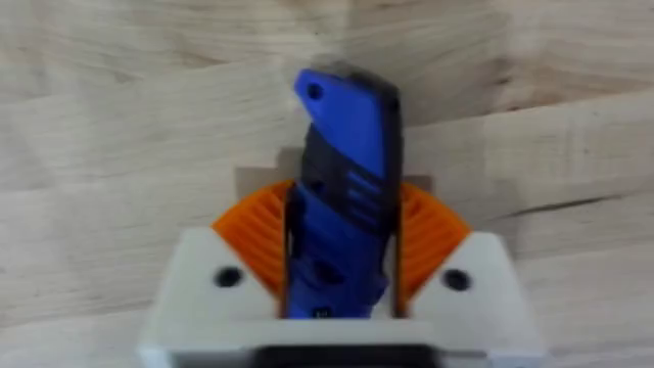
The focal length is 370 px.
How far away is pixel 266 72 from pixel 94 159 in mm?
106

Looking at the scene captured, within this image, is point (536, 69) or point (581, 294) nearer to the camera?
point (536, 69)

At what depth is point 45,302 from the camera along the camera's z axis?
24.0cm

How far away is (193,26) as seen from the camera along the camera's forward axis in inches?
6.86

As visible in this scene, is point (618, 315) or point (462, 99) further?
point (618, 315)

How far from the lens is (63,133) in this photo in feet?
0.64

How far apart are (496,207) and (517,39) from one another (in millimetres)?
88

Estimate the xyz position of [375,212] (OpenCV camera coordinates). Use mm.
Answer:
(22, 17, 184)

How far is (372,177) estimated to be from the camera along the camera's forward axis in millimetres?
179

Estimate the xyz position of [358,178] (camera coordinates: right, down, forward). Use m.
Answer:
(0.013, 0.000, 0.179)

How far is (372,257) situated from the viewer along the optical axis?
0.19 metres

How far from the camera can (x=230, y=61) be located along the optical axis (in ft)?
0.59

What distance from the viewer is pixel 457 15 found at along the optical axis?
17.1 cm

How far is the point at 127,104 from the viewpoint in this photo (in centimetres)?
18.9

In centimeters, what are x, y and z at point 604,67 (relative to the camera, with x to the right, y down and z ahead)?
(13.1, -5.3, 17.9)

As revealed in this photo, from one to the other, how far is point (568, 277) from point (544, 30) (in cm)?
14.8

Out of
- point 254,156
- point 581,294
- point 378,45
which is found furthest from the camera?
point 581,294

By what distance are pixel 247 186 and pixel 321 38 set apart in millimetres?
87

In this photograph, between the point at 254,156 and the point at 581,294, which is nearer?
the point at 254,156

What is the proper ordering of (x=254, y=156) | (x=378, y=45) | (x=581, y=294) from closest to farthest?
(x=378, y=45), (x=254, y=156), (x=581, y=294)

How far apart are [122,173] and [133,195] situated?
0.046 feet

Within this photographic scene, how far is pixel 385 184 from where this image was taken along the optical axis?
18.1cm

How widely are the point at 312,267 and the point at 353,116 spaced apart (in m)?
0.08
